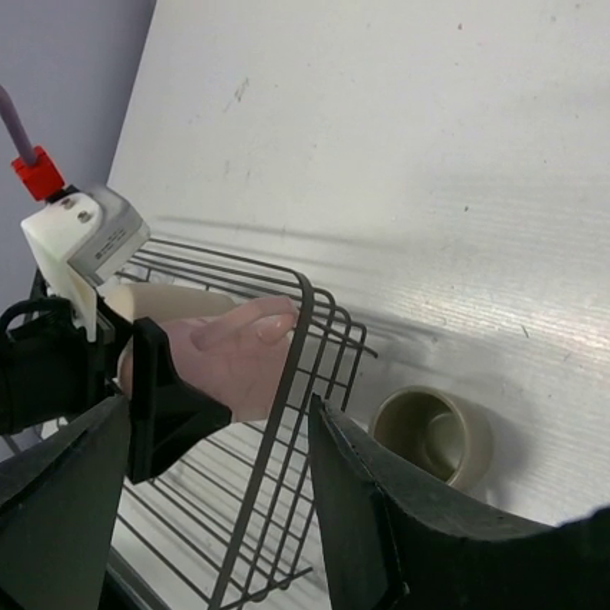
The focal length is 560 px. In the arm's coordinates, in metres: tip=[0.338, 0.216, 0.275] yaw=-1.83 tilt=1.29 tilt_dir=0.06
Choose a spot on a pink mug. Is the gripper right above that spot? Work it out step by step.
Pink mug: at (229, 357)
Going straight down, the gripper lands at: (565, 456)
Offset right in the image ≈ -0.162 m
Offset up in the image ≈ 0.068 m
Image right, in the arm's axes = (cos(yaw), sin(yaw)) = (cos(-1.83), sin(-1.83)) = (-0.256, -0.967)
Image up, in the arm's axes = (-sin(yaw), cos(yaw)) = (0.967, -0.256)
Move = offset right * image right + offset up * image up = -0.162 * (-0.256, -0.967) + 0.068 * (0.967, -0.256) = (0.107, 0.139) m
New position = tip + move = (0.338, 0.216) + (0.107, 0.139) = (0.445, 0.355) m
Length of the move = sqrt(0.107^2 + 0.139^2) = 0.175 m
Lined up (within 0.02 m)? 0.175 >= 0.02, so no
